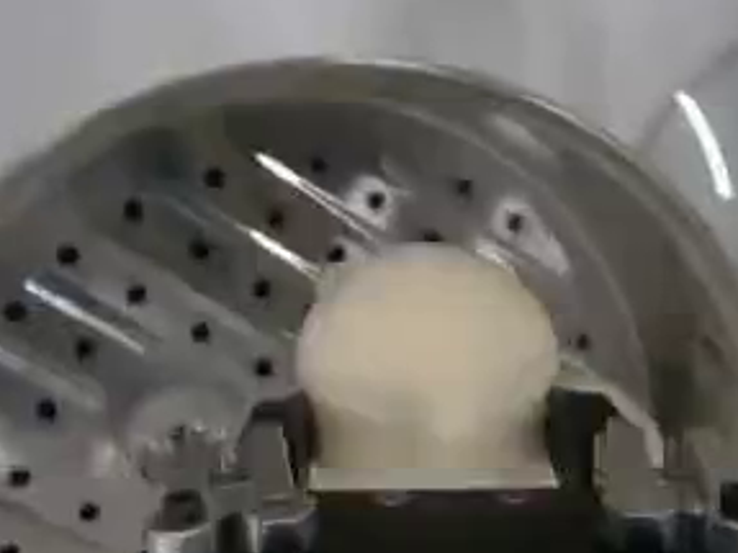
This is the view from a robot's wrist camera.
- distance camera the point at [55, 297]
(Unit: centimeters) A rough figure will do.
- approximately 27 centimeters
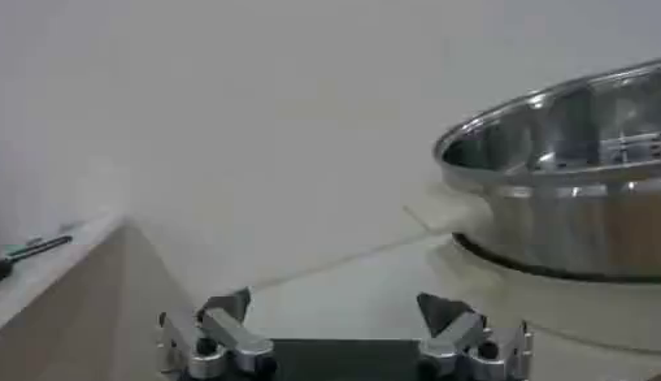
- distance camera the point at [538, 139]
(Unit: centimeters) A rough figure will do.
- approximately 47 centimeters
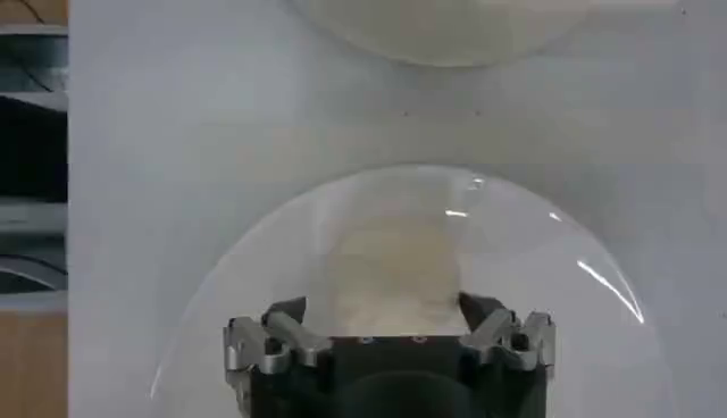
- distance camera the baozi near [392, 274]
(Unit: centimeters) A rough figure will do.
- approximately 23 centimeters
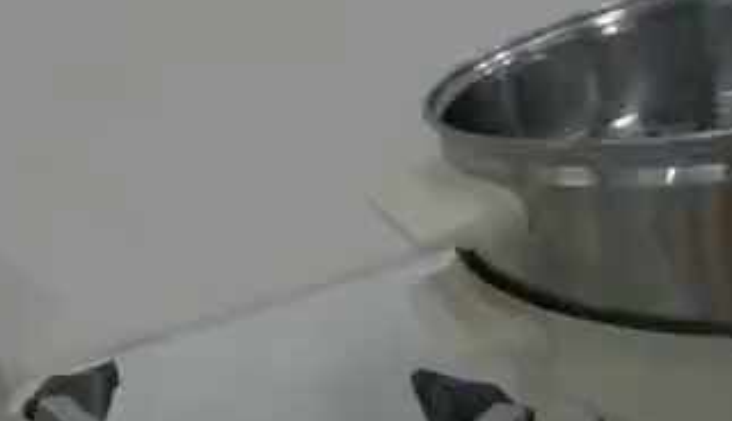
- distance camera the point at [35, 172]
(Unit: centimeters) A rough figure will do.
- approximately 69 centimeters
